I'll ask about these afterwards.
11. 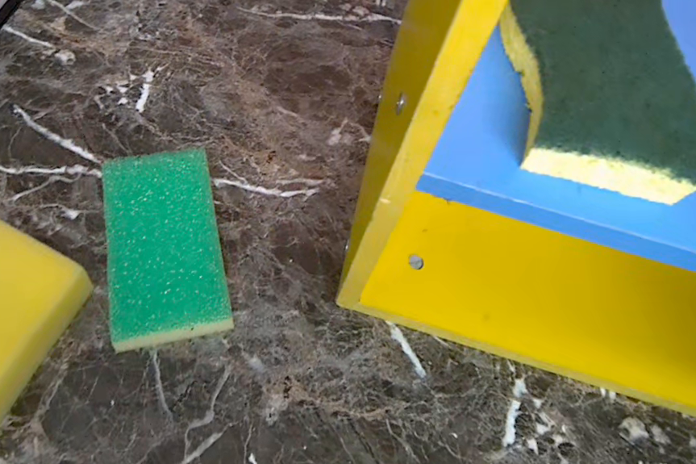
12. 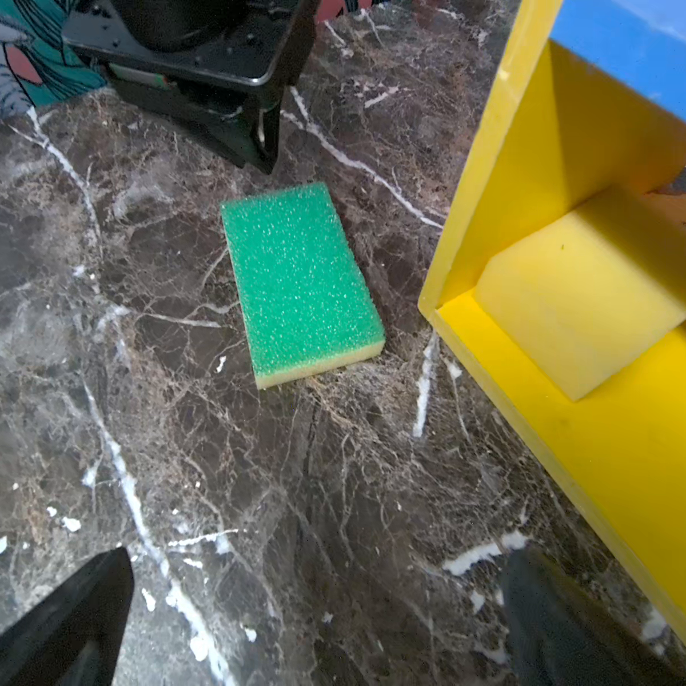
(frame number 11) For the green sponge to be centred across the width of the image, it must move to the right.
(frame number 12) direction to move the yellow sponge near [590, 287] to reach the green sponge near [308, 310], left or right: left
